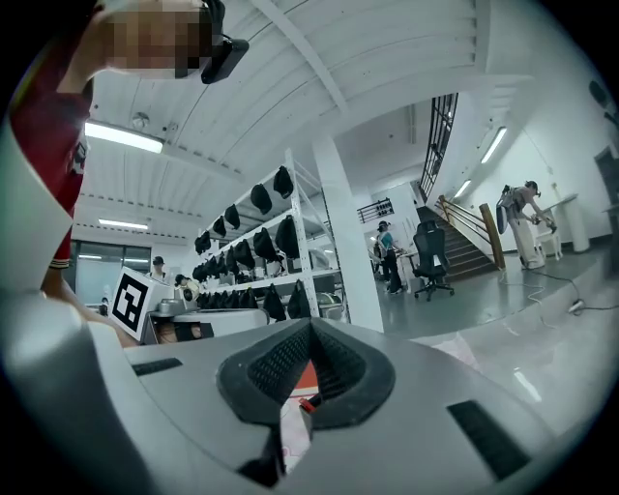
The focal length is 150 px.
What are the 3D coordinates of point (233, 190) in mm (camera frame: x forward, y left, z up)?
(2584, 1534, 1094)

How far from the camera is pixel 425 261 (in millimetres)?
1881

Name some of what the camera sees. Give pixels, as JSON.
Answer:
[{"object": "marker", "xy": [306, 405]}]

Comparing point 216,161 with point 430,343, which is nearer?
point 430,343

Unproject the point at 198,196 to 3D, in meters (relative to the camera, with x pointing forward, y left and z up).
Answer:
(2.494, 2.322, 1.024)

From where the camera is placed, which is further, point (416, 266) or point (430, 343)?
point (416, 266)

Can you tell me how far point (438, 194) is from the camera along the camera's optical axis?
3.672m

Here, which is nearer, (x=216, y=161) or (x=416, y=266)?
(x=216, y=161)

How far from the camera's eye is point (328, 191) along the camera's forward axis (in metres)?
1.362

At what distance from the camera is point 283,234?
875mm

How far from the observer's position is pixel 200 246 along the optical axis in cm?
177.1

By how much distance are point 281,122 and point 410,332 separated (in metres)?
2.784

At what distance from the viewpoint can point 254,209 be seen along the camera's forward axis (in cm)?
156.4

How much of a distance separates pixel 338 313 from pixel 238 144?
2.385m

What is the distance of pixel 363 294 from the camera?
1.165 metres

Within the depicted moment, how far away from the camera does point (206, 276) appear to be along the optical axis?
1.650m

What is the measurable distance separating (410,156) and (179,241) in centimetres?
963.8

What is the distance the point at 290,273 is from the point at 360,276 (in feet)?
1.922
